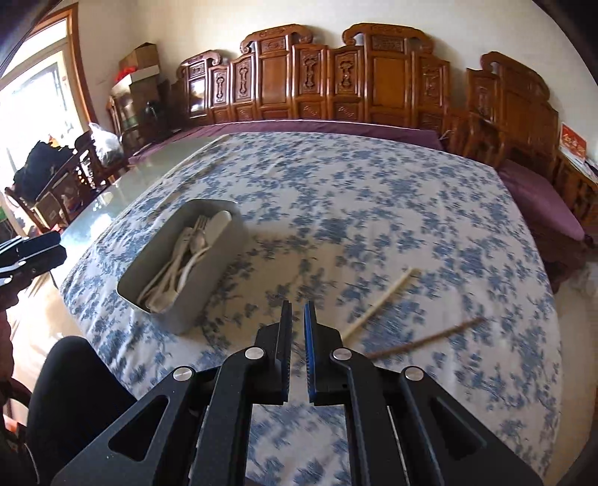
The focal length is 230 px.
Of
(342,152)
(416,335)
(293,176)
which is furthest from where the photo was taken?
(342,152)

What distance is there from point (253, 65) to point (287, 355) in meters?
1.70

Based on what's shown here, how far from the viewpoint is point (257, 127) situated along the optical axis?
120.8cm

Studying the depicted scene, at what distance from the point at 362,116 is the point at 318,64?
0.43 m

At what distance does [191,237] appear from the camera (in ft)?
1.15

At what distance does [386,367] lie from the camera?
0.20m

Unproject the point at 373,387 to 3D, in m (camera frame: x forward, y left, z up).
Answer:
(0.061, -0.024, -0.043)

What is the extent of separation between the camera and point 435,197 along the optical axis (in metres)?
0.40

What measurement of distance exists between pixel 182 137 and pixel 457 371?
6.066 ft

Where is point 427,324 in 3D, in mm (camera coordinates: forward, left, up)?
(230, -152, -85)

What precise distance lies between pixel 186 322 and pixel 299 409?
164 mm

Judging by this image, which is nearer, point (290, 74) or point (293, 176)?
point (293, 176)

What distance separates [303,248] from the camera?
1.097 ft

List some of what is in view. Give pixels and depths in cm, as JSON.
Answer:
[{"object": "tray", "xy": [194, 295], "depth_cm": 25.7}, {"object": "light chopstick", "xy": [378, 304], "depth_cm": 25.8}]

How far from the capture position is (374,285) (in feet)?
0.91

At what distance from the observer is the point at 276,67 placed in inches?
43.58

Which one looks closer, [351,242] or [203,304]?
[203,304]

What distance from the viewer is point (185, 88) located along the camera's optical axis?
1397 millimetres
